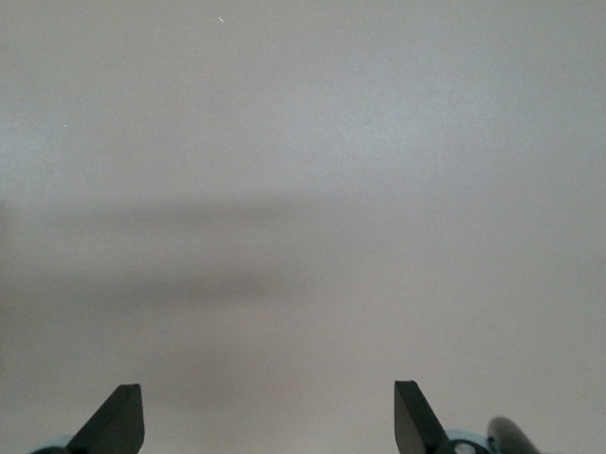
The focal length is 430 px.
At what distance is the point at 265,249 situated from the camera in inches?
22.22

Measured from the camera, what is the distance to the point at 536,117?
1.754 ft

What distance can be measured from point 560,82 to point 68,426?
81.3 centimetres

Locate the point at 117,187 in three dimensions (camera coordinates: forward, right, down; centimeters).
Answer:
(55.6, -24.3, -5.2)

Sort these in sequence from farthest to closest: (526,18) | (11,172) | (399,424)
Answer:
(11,172), (526,18), (399,424)

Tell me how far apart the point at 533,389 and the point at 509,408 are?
0.139 feet

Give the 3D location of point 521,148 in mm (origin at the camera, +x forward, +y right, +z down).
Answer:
(541, 275, -99)

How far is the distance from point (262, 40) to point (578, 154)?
0.420 meters

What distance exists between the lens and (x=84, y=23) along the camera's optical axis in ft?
1.726

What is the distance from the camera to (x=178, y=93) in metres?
0.537

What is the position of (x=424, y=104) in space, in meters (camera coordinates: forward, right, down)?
(0.534, 0.150, -0.152)

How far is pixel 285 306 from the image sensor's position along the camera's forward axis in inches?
22.66

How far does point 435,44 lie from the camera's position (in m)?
0.524

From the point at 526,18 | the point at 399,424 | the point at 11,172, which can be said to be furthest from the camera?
the point at 11,172

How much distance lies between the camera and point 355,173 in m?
0.548

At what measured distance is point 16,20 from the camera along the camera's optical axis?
52.7 cm

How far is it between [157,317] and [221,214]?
17.0 cm

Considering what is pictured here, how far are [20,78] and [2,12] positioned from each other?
3.15 inches

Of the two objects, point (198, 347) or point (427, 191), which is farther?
point (198, 347)

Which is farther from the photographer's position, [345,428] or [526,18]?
[345,428]

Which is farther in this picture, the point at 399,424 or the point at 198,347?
the point at 198,347

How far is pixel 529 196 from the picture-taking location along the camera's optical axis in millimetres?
549

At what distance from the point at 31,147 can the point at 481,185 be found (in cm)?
58.4
